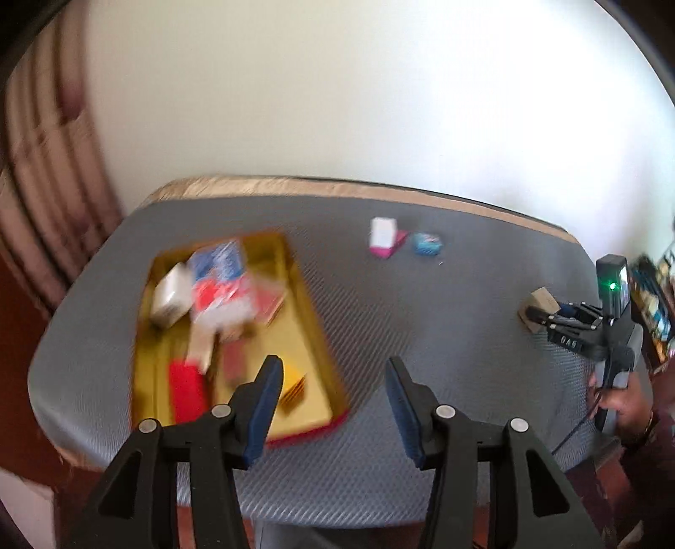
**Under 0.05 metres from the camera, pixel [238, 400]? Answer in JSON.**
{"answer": false}

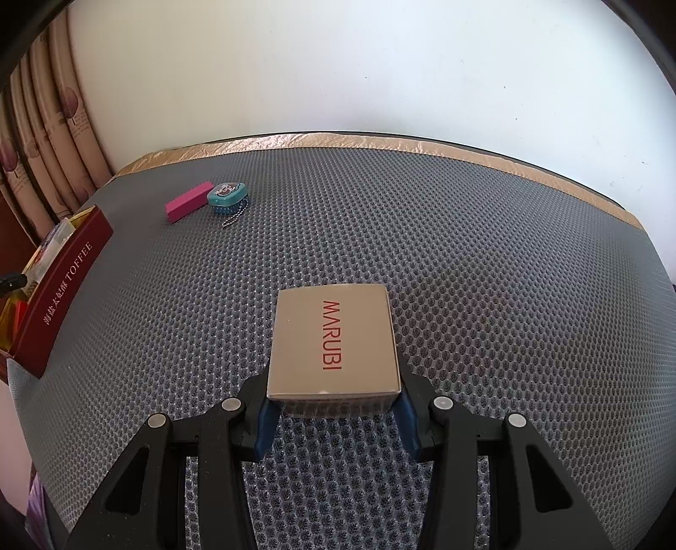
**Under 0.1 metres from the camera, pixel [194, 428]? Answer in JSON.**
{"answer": true}

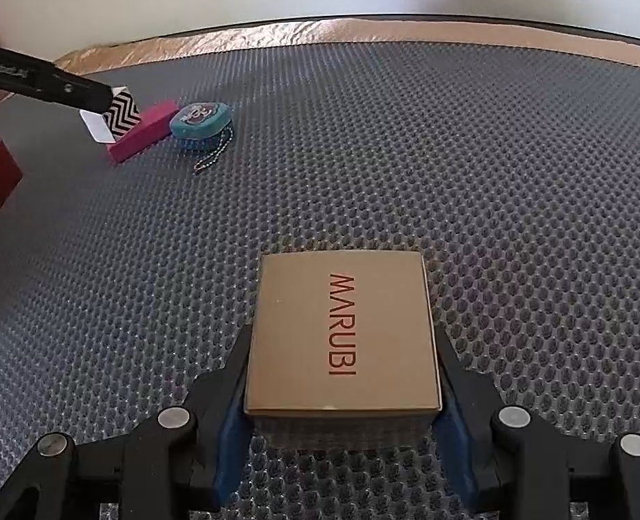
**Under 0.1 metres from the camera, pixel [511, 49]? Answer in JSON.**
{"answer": false}

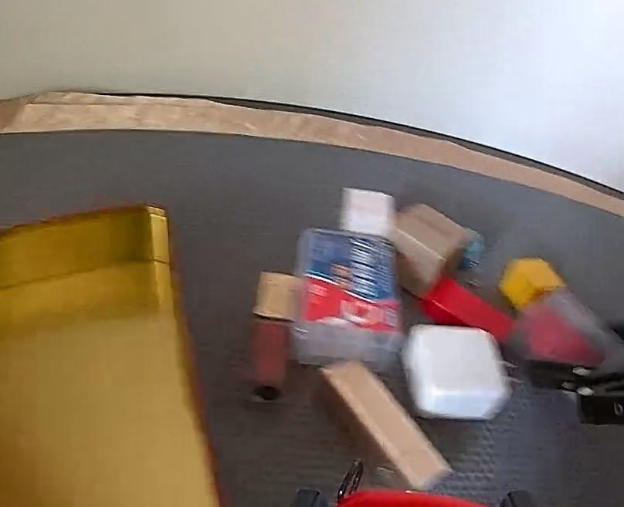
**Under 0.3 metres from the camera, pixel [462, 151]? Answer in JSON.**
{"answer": false}

